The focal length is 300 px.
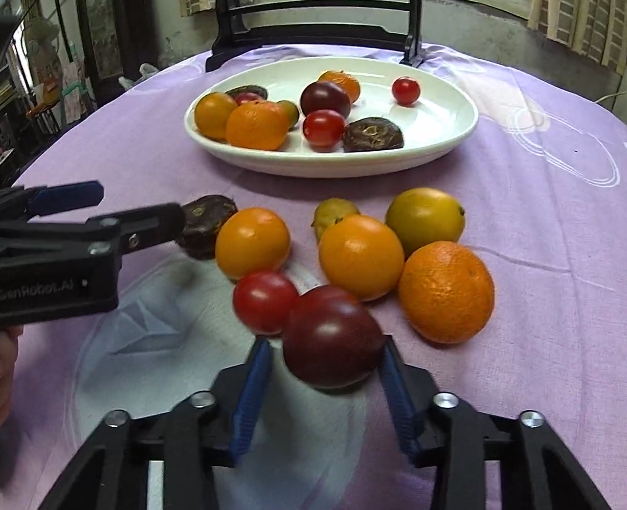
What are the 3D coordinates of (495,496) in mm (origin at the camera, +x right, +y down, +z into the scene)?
(73, 97, 75)

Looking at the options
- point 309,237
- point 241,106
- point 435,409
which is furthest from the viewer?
point 241,106

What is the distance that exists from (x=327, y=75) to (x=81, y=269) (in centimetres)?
26.4

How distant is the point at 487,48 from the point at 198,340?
111.0 centimetres

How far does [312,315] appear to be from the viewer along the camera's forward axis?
0.103 meters

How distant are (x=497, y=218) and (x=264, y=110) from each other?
173 millimetres

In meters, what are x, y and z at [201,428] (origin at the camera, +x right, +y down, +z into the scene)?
(-0.030, 0.045, 0.066)

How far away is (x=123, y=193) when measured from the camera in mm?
216

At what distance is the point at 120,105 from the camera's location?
365 millimetres

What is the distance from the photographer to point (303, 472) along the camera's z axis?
0.308 ft

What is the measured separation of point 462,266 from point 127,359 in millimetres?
164

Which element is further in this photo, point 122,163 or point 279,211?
point 122,163

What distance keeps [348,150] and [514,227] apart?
12.1 cm

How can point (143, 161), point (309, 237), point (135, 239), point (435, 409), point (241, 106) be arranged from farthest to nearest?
point (143, 161), point (241, 106), point (309, 237), point (135, 239), point (435, 409)

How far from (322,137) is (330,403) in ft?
0.546

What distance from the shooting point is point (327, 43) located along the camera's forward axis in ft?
1.327

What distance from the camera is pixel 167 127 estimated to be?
28.7cm

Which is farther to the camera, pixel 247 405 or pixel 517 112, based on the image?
pixel 517 112

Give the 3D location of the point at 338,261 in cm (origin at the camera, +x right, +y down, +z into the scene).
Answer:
(1.0, 0.3, 12.4)

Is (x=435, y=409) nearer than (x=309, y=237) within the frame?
Yes

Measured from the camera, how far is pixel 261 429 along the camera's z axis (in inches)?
4.19

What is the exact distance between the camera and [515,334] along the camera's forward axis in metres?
0.121

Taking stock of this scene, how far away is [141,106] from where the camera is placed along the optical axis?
347 mm
